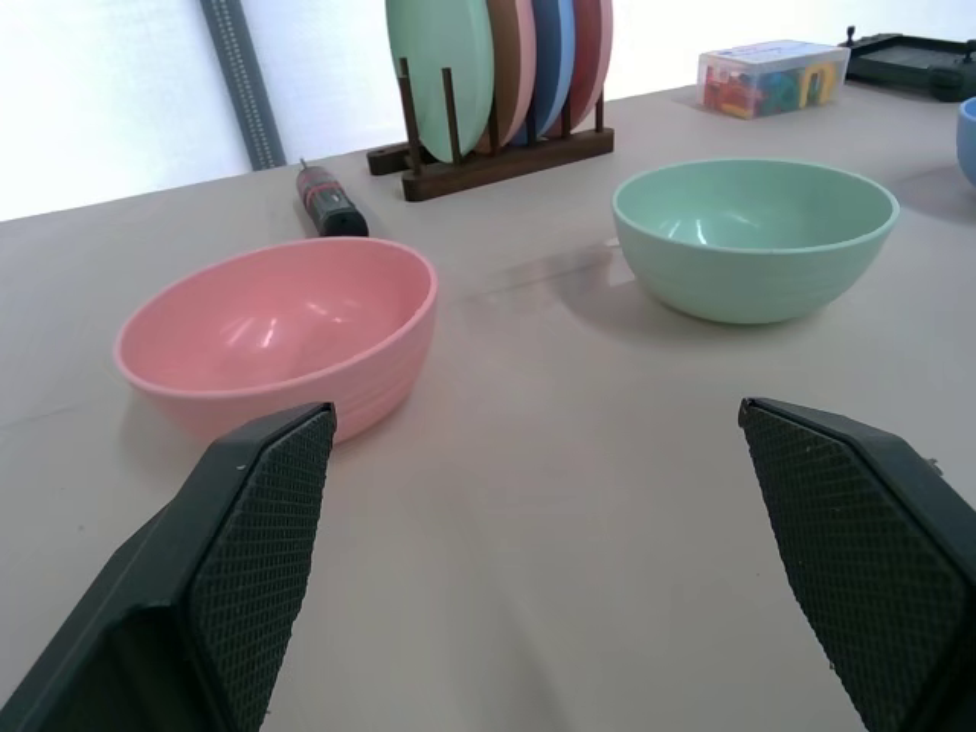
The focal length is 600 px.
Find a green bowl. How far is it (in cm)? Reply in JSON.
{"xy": [755, 238], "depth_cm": 36.4}
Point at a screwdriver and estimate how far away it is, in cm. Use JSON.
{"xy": [328, 197], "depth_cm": 46.0}
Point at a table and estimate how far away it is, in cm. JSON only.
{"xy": [581, 459], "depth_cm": 24.5}
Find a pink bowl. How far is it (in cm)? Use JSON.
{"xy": [282, 334], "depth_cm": 32.1}
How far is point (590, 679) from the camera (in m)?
0.170
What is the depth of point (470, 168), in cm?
53.0
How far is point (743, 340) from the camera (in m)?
0.297
